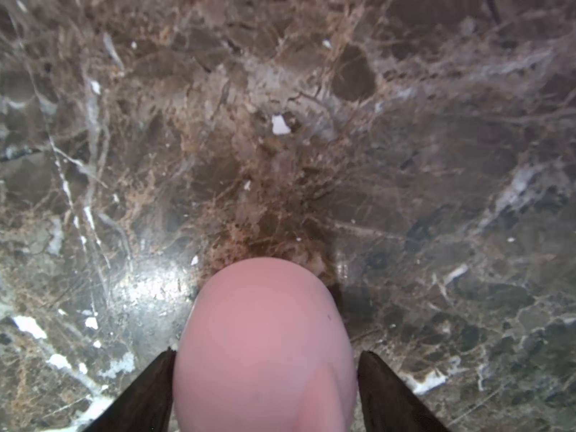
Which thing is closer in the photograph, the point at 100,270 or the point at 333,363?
the point at 333,363

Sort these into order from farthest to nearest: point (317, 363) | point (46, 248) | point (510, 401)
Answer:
point (510, 401) > point (46, 248) > point (317, 363)

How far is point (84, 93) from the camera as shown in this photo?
3.21 inches

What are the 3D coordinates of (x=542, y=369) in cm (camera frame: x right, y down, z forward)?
(12.5, 7.1, 12.9)

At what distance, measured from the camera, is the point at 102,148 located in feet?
0.28

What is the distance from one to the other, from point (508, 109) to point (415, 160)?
0.04 meters

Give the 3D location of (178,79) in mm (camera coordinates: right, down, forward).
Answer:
(-39, -45, 84)

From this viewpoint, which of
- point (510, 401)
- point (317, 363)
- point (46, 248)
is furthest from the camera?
point (510, 401)

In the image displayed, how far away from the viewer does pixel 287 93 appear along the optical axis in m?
0.09

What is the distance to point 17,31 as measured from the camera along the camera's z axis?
0.247 feet

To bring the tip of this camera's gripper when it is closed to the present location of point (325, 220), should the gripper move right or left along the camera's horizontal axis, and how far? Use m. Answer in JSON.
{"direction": "right", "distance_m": 0.023}

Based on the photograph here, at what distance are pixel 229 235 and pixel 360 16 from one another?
87 mm

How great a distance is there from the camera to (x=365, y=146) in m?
0.10

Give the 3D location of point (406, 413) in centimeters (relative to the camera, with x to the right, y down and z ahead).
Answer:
(3.0, 4.7, 6.4)

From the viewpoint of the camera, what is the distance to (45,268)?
0.09 meters

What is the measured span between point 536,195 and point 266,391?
126 mm

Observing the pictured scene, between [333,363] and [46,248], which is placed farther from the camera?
[46,248]

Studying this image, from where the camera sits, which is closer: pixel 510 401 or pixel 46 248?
pixel 46 248

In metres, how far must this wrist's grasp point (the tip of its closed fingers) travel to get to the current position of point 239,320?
0.03

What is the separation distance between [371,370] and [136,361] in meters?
0.10

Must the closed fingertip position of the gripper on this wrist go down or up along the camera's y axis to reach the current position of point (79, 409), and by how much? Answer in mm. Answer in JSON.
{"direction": "down", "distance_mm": 38}

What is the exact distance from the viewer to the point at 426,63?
0.09 meters

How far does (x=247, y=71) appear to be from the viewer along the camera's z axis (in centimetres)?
8.6

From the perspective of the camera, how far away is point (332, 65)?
8.9 cm

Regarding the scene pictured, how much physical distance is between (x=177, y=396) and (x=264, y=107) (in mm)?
94

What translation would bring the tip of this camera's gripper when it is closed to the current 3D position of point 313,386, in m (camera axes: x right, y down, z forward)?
(0.015, -0.011, -0.030)
